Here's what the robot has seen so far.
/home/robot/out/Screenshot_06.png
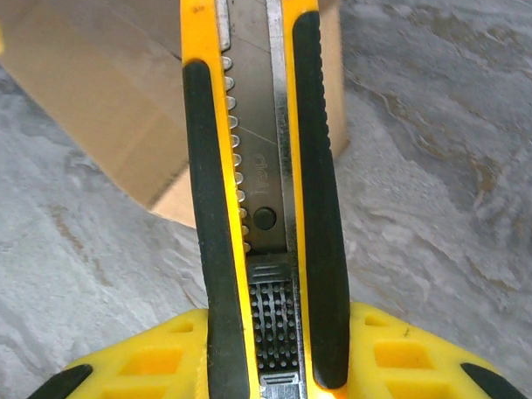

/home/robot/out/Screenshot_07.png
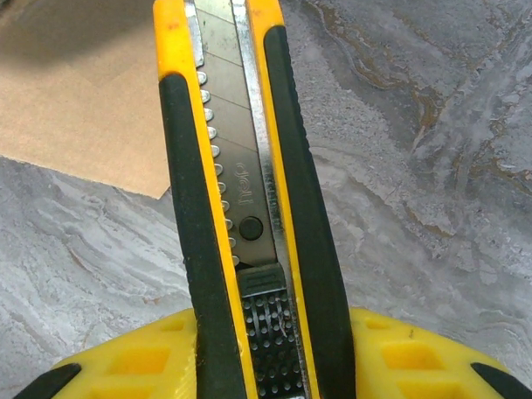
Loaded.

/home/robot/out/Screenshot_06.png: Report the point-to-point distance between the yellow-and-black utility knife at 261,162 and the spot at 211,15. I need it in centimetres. approx 3.4 centimeters
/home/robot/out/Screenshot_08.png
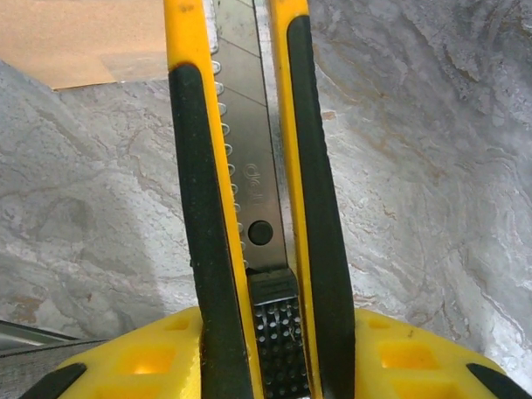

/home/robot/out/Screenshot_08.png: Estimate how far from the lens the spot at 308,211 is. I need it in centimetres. It's about 7.5 centimeters away.
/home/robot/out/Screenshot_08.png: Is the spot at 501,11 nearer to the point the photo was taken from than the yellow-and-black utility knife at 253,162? Nope.
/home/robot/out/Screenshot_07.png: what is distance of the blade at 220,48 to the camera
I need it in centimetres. Roughly 7.7 centimeters.
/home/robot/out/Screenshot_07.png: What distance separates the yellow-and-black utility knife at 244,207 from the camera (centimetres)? It's 8.0 centimeters away.
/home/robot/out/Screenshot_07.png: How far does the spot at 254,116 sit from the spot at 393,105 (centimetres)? They're about 19.6 centimeters apart.
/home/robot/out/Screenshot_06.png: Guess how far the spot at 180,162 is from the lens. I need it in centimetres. The camera is 15.2 centimeters from the spot at 180,162.
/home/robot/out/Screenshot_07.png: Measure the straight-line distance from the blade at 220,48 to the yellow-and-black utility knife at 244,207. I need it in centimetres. Best guess: 3.6 centimeters.
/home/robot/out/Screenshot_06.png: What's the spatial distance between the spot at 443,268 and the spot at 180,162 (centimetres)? approx 22.2 centimeters
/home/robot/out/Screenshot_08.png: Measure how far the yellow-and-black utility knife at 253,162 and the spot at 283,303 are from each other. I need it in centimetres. approx 3.3 centimeters
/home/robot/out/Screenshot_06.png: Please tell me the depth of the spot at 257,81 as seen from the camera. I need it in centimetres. About 7.7 centimeters.
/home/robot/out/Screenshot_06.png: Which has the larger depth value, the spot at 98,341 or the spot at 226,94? The spot at 98,341 is further away.
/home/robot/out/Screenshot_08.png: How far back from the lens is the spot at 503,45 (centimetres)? The spot at 503,45 sits about 26.3 centimeters away.
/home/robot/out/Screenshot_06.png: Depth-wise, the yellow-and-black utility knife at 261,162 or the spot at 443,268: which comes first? I'd say the yellow-and-black utility knife at 261,162.
